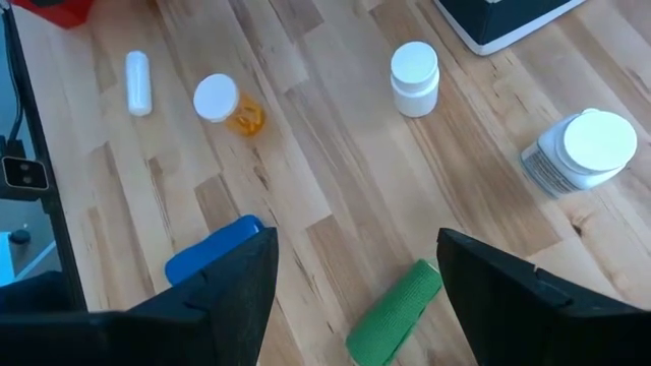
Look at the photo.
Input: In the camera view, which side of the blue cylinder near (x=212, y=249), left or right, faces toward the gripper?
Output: right
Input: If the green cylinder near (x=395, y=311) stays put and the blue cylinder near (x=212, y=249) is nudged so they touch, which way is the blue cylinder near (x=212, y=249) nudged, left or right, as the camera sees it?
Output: right
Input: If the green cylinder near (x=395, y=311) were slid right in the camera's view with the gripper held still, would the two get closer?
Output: no
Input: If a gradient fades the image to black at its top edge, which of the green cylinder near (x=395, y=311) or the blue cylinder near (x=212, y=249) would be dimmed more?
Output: the blue cylinder
